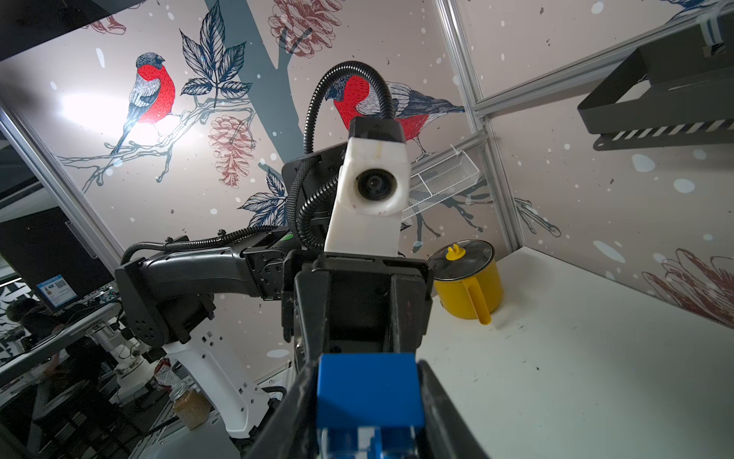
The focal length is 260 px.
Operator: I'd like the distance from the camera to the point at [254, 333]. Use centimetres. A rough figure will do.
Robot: 77 cm
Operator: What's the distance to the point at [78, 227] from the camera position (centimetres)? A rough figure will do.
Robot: 62 cm
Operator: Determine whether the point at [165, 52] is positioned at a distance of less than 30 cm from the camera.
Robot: nope
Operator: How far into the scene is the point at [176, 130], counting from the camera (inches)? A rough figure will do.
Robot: 25 in
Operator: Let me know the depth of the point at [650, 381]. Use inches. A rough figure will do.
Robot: 15 in
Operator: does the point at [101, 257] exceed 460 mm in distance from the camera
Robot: yep
